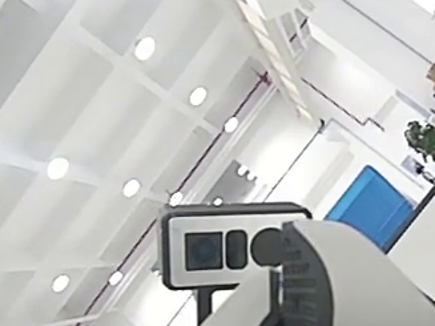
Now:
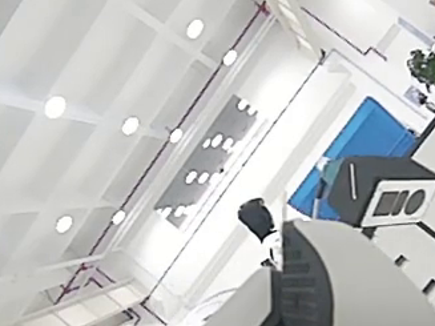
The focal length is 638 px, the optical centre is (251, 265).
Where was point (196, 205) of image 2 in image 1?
hidden
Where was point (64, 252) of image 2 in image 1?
[59, 311]
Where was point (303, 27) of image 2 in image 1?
[303, 97]
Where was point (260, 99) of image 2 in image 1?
[259, 165]
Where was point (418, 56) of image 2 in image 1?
[415, 127]
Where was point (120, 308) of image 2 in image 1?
out of view
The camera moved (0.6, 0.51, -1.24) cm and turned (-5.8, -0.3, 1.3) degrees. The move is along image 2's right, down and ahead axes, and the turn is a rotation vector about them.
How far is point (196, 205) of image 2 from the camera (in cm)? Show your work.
In image 1: hidden, so can't triangulate
Estimated depth: about 644.4 cm
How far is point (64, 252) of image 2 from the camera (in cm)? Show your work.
In image 1: (59, 311)
Lens distortion: small
With the camera's turn undone = (59, 311) rotated by (5.8, 0.3, -1.3) degrees = (63, 251)
Parallax in x = 63 - 64 = -1 px, too small to triangulate
Estimated depth: about 643.0 cm
